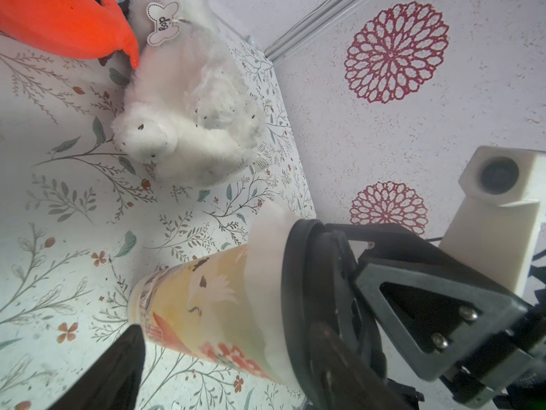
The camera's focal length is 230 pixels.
Relative to the camera, is the spot at (118, 374) farther off than the spot at (115, 221)? no
What's the length of the vector from the spot at (232, 333) to the spot at (115, 221)? 0.16 metres
Has the spot at (232, 333) got more than 0.078 metres of space between it and the camera? yes
How far apart are the spot at (223, 82) and the spot at (118, 374) in real space, point to point? 0.18 metres
Check if the spot at (503, 348) is closer to camera than the spot at (223, 82). yes
I'd like the distance from the camera to the spot at (158, 365). 0.21 metres
